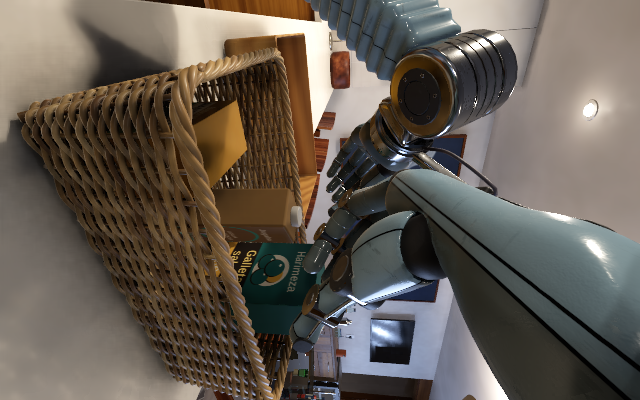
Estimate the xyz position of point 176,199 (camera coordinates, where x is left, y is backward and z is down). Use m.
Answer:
(0.092, -0.184, 0.000)

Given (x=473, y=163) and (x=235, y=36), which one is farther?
(x=473, y=163)

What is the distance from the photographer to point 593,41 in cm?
135.1

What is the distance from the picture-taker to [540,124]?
1751 mm

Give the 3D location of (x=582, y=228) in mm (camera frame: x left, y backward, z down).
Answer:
(-56, -62, 6)

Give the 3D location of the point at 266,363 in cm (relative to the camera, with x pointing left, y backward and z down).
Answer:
(6.8, -36.6, 20.8)

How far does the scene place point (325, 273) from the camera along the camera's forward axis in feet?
0.701

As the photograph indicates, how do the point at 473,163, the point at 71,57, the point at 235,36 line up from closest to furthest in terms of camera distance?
the point at 71,57 < the point at 235,36 < the point at 473,163

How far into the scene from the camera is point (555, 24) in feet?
5.298

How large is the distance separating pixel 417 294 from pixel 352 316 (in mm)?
933

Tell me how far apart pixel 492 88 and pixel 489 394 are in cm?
314.2

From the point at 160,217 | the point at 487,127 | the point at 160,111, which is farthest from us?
the point at 487,127

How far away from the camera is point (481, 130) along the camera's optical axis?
2.422 metres

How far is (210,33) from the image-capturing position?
43.0 centimetres

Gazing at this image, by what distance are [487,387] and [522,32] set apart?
9.079 feet

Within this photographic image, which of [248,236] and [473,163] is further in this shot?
[473,163]

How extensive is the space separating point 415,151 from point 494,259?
22.0 cm

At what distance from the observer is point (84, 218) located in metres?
0.221

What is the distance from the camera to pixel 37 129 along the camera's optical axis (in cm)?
18.5

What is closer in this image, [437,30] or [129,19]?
[437,30]

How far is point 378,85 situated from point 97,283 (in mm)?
2412

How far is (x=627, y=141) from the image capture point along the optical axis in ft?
3.870

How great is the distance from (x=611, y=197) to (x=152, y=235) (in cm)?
174.3
